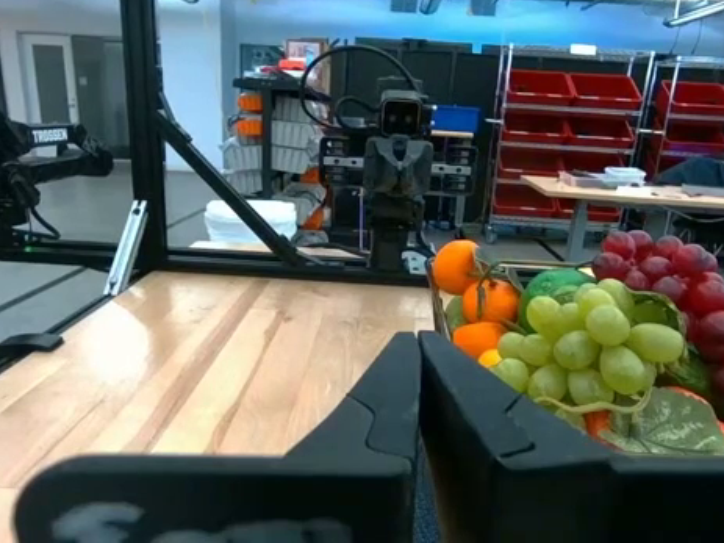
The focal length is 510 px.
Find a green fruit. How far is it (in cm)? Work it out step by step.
Position in the image: (655, 341)
Opposite edges: (631, 330), (681, 355)
Size in the image = √((681 - 631)² + (355 - 330)²) = 56 px
Physical size ≈ 2.3 cm
Depth = focal length × physical size / size in the image = 510 × 2.3 / 56 = 20.9 cm
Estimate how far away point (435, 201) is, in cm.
466.0
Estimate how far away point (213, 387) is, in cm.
46.2
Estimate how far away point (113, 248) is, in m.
0.81
